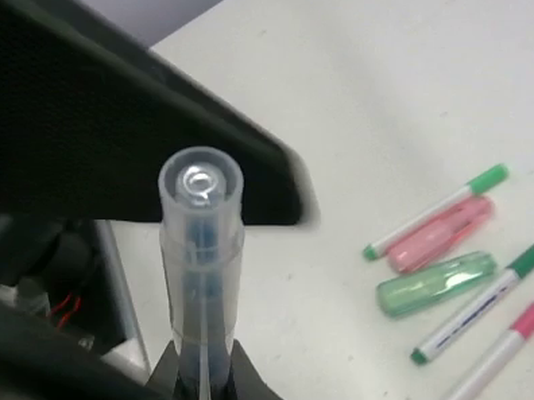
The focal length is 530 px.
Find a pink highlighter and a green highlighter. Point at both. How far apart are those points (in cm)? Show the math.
Pink highlighter: pixel (459, 221), depth: about 39.8 cm
Green highlighter: pixel (401, 295), depth: about 39.4 cm
Gap across the image: about 7.2 cm
Depth gap = 39.8 - 39.4 = 0.4 cm
Straight-line distance = sqrt(gap across the image^2 + depth gap^2) = sqrt(7.2^2 + 0.4^2) = 7.2 cm
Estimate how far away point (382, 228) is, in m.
0.431
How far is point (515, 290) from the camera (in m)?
0.375
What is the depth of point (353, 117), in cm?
48.0
